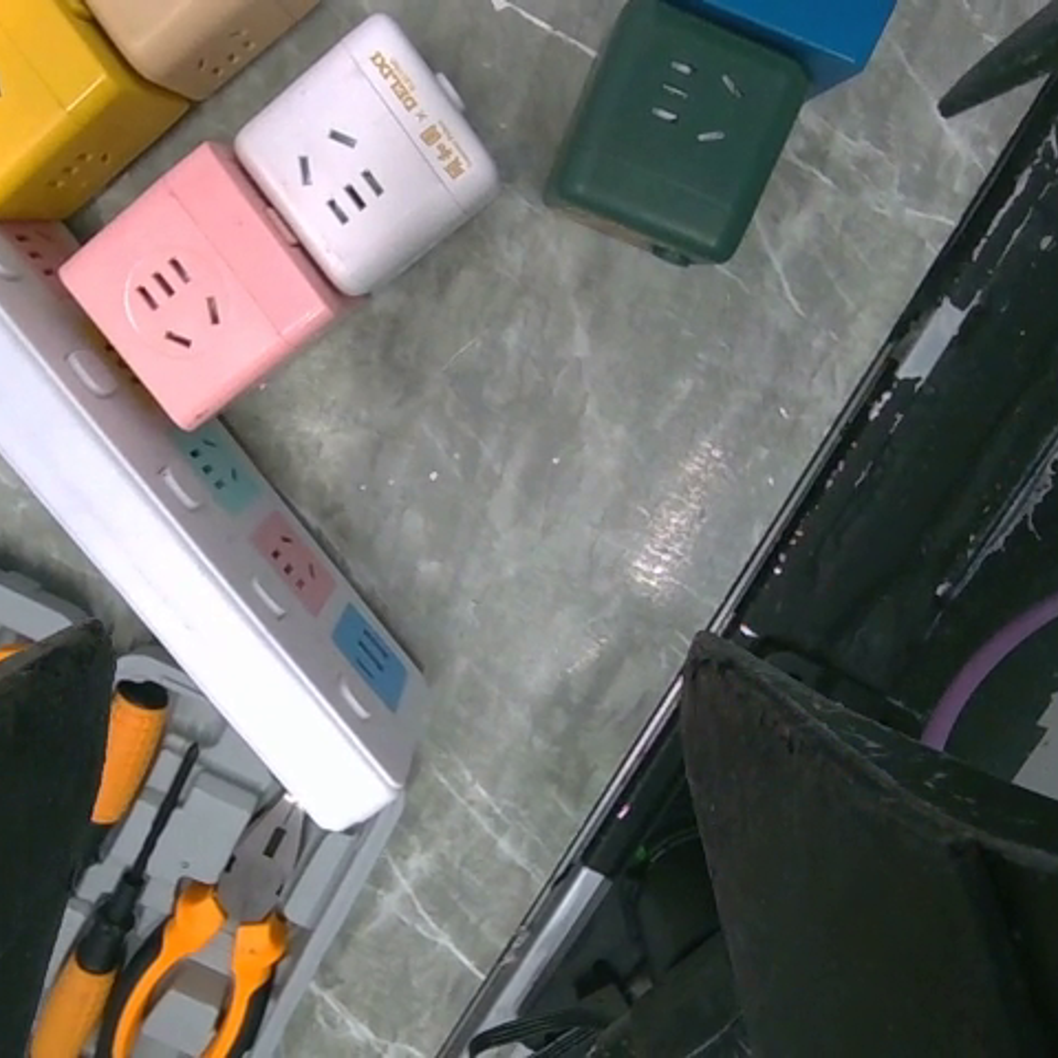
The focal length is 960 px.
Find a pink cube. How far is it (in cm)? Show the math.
Pixel: (197, 285)
Edge pixels: (132, 202), (271, 371)
Size in pixels = √((271 - 132)² + (371 - 202)²) = 219 px
True size ≈ 5.9 cm
Depth = focal length · true size / size in pixels = 960 · 5.9 / 219 = 25.9 cm
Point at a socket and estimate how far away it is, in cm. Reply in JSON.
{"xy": [234, 532], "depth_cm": 29.5}
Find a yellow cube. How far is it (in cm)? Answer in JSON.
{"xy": [3, 76], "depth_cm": 25.6}
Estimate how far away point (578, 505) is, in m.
0.35
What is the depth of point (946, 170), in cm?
31.6
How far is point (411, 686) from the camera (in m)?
0.34
